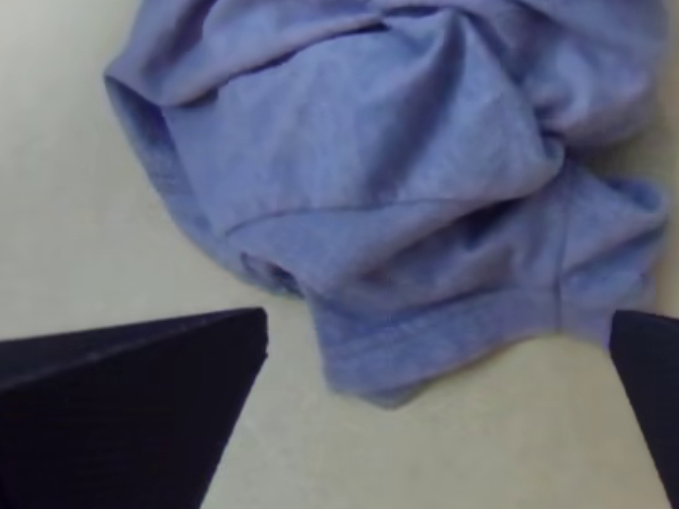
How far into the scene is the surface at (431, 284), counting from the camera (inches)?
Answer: 7.0
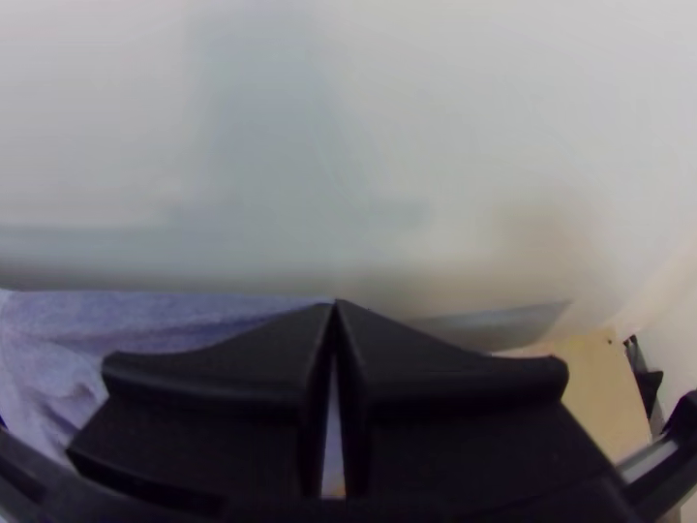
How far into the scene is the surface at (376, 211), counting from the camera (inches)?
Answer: 8.1
